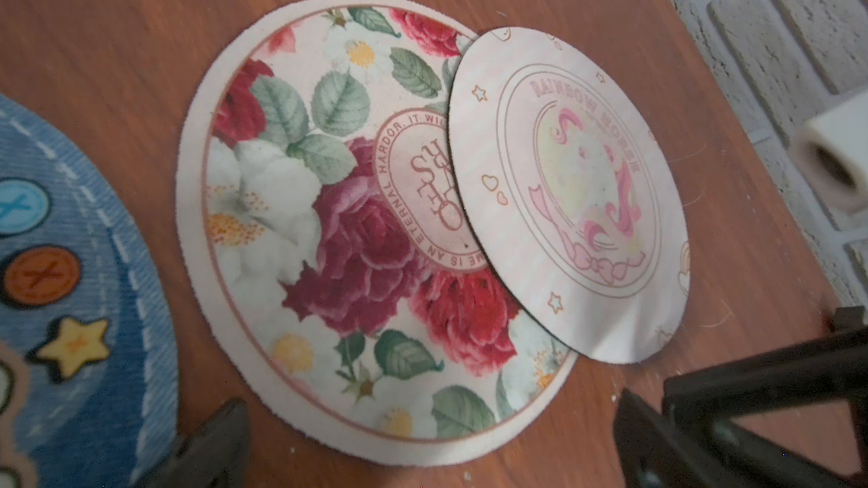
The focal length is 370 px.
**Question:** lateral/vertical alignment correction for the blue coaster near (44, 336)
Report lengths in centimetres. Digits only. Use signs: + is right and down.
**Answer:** -9.0, -2.3

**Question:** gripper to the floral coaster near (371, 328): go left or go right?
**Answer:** left

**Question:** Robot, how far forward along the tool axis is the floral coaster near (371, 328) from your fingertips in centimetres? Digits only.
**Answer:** 2.9

